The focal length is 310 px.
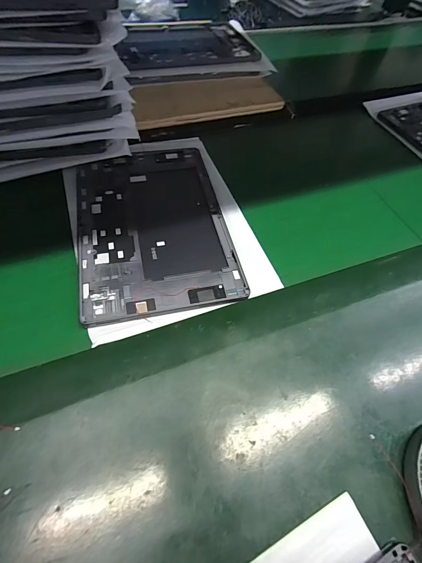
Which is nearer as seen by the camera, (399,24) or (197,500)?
(197,500)

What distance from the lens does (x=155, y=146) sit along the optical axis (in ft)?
1.469

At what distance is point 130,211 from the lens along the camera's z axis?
38.4 centimetres

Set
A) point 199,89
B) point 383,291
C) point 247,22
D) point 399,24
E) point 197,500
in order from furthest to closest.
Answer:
point 399,24, point 247,22, point 199,89, point 383,291, point 197,500

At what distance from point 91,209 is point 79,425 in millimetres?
244

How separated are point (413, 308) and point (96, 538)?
348 millimetres

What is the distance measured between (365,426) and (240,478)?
11.6 centimetres

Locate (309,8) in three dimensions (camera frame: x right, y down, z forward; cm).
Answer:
(23.2, -64.2, 74.0)

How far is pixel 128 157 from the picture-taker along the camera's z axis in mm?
431

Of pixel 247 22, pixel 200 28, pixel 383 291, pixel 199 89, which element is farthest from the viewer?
pixel 247 22

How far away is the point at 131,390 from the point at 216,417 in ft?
0.244

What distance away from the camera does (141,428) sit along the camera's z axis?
0.822 feet

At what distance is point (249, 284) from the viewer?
0.329m

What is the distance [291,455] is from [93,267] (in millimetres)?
256

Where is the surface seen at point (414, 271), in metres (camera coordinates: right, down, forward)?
(0.229, -0.011, 0.354)

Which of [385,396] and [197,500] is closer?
[197,500]

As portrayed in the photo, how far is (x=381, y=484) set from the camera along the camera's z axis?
249mm

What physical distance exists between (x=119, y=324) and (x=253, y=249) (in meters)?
0.167

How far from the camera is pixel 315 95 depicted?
3.089 feet

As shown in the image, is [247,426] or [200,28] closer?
[247,426]

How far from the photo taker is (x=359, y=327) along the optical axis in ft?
1.041

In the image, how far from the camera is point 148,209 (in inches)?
15.24

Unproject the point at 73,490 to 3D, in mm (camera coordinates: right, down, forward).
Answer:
(-99, 150, 226)
